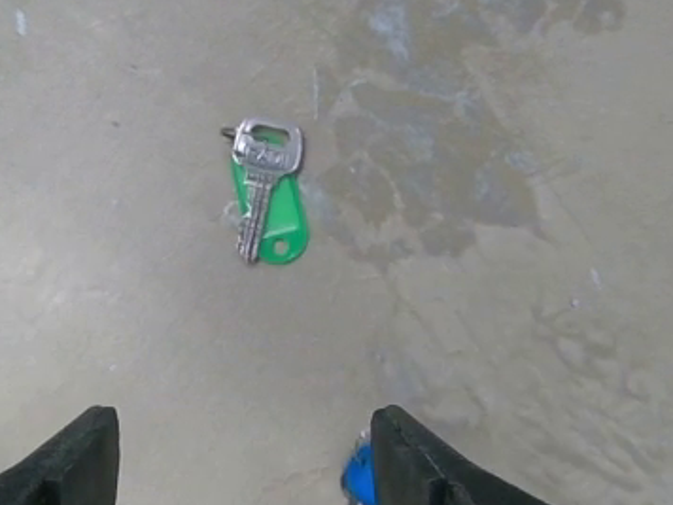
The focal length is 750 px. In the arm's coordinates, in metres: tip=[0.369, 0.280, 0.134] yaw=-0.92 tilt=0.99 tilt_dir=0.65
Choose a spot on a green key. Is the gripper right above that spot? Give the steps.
Green key: at (273, 205)
Spot straight below the gripper: (248, 419)
Gap right in the picture ≈ 0.009 m
Gap up in the picture ≈ 0.078 m
Picture right, in the arm's axes = (cos(yaw), sin(yaw)) = (cos(-0.92), sin(-0.92)) = (0.606, -0.796)
Picture up, in the arm's axes = (-sin(yaw), cos(yaw)) = (0.796, 0.606)
Move = gap right × picture right + gap up × picture up = 0.009 × (0.606, -0.796) + 0.078 × (0.796, 0.606) = (0.068, 0.040) m
New position = tip + move = (0.369, 0.280) + (0.068, 0.040) = (0.437, 0.320) m
Length of the move = √(0.068² + 0.040²) = 0.079 m
Lined up (within 0.02 m)? 0.079 ≥ 0.02, so no
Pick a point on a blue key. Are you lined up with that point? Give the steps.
Blue key: at (354, 487)
Spot straight below the gripper: (248, 419)
Gap right in the picture ≈ 0.037 m
Gap up in the picture ≈ -0.023 m
Picture right, in the arm's axes = (cos(yaw), sin(yaw)) = (cos(-0.92), sin(-0.92)) = (0.606, -0.796)
Picture up, in the arm's axes = (-sin(yaw), cos(yaw)) = (0.796, 0.606)
Move = gap right × picture right + gap up × picture up = 0.037 × (0.606, -0.796) + (-0.023) × (0.796, 0.606) = (0.004, -0.043) m
New position = tip + move = (0.369, 0.280) + (0.004, -0.043) = (0.373, 0.237) m
Length of the move = √(0.004² + (-0.043)²) = 0.043 m
Lined up (within 0.02 m)? 0.043 ≥ 0.02, so no
